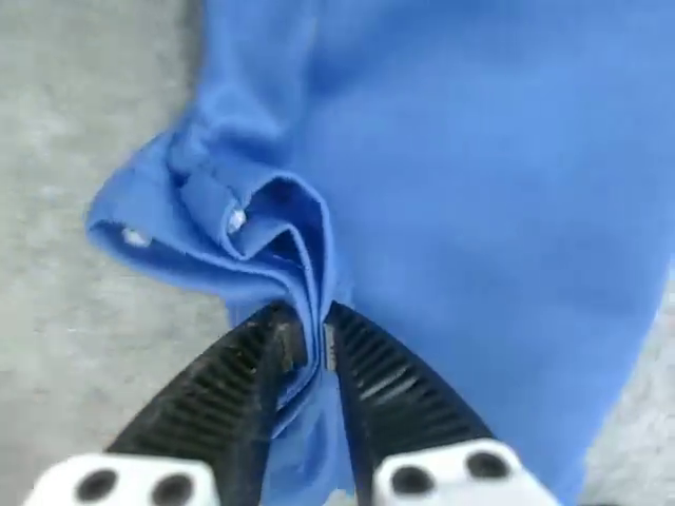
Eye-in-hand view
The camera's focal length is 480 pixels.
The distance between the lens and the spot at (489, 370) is 16.1cm.
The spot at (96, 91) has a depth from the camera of 12.7cm.
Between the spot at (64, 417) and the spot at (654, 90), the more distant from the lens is the spot at (64, 417).
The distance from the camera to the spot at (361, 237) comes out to 14.7cm.
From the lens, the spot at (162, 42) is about 12.3cm away.
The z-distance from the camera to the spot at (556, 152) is 13.7cm.
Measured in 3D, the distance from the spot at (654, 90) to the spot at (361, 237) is 8.9cm.
